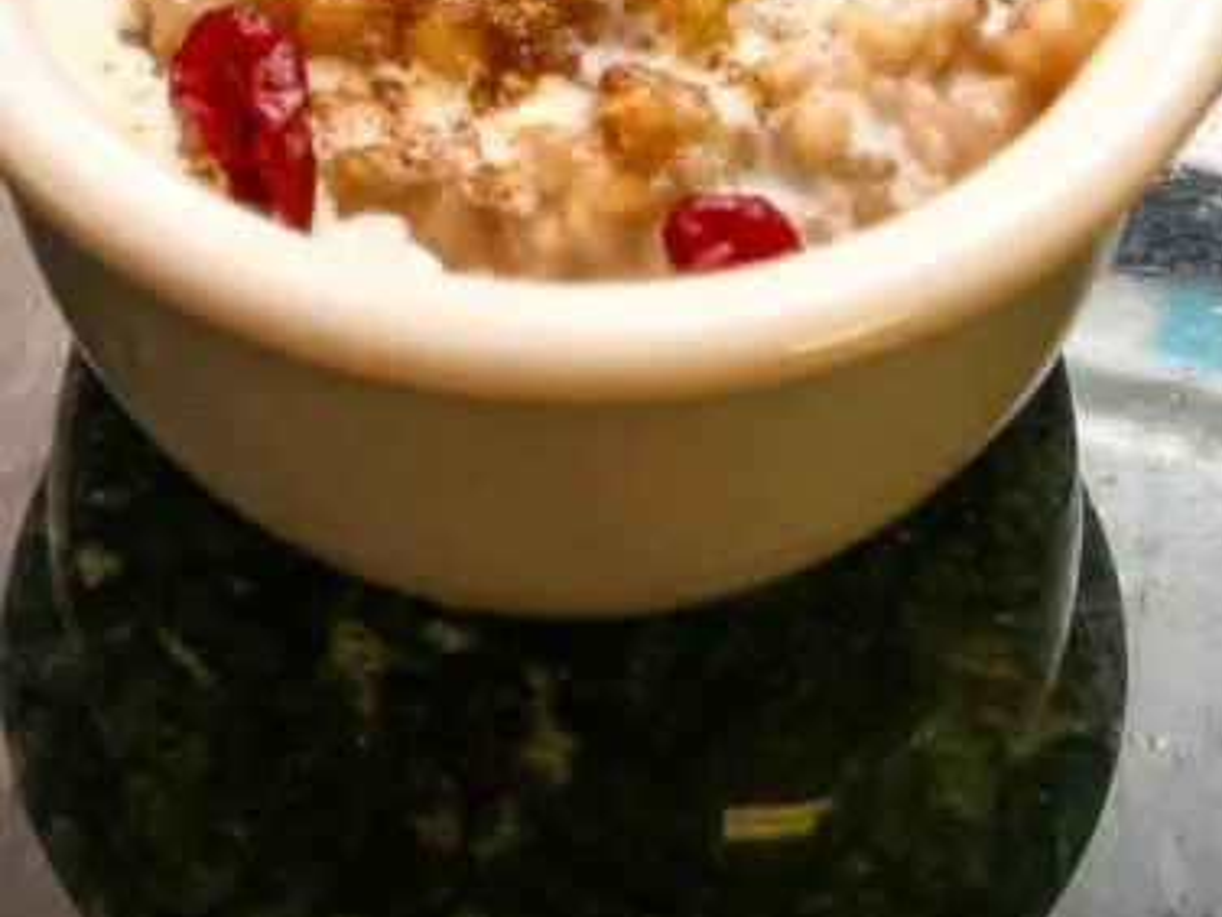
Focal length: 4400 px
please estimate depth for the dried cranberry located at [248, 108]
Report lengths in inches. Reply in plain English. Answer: The camera is separated from the dried cranberry located at [248, 108] by 11.8 inches.
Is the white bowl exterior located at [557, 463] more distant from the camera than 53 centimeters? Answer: No.
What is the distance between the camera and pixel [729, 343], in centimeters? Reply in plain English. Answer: Seen from the camera, pixel [729, 343] lies at a depth of 27.4 centimeters.
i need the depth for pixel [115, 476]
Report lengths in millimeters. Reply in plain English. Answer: Pixel [115, 476] has a depth from the camera of 328 millimeters.
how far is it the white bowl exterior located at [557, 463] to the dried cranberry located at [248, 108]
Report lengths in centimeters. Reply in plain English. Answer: The distance from the white bowl exterior located at [557, 463] to the dried cranberry located at [248, 108] is 3.6 centimeters.
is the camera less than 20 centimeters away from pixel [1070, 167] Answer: No.
